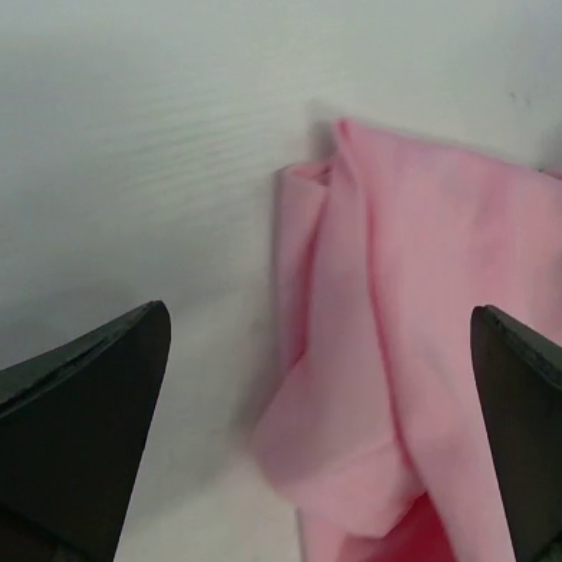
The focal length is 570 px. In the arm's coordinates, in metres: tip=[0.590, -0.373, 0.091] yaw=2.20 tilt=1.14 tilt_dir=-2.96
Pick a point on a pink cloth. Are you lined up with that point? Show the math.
Pink cloth: pixel (406, 232)
Going straight down, the gripper lands at: (204, 308)
Gap right in the picture: about 0.080 m
Gap up in the picture: about 0.031 m
Picture right, in the arm's axes = (cos(yaw), sin(yaw)) = (cos(2.20), sin(2.20)) = (-0.589, 0.808)
Picture up, in the arm's axes = (-sin(yaw), cos(yaw)) = (-0.808, -0.589)
Move = gap right * picture right + gap up * picture up = 0.080 * (-0.589, 0.808) + 0.031 * (-0.808, -0.589) = (-0.072, 0.046) m
Target = tip + move = (0.590, -0.373) + (-0.072, 0.046) = (0.518, -0.327) m
Length of the move = sqrt((-0.072)^2 + 0.046^2) = 0.085 m
Lined up (within 0.02 m)? 0.085 >= 0.02, so no
